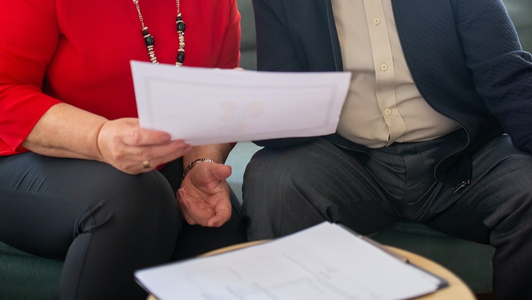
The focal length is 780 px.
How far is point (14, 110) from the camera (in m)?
1.20
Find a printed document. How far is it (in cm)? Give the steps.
Pixel: (236, 102)
Opposite edges: (137, 99), (341, 105)
Size in pixels = sqrt((341 - 137)**2 + (105 - 99)**2) = 204 px
Physical size ~ 27.5 cm
Distance = focal length * physical size / size in pixels = 780 * 27.5 / 204 = 105.1 cm
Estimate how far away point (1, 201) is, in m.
1.23
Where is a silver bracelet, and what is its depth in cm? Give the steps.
Pixel: (194, 164)
Opposite edges: (183, 172), (208, 158)
Size in pixels = sqrt((208 - 183)**2 + (172 - 158)**2) = 29 px
Physical size ~ 5.1 cm
Distance = focal length * physical size / size in pixels = 780 * 5.1 / 29 = 137.2 cm
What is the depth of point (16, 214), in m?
1.21
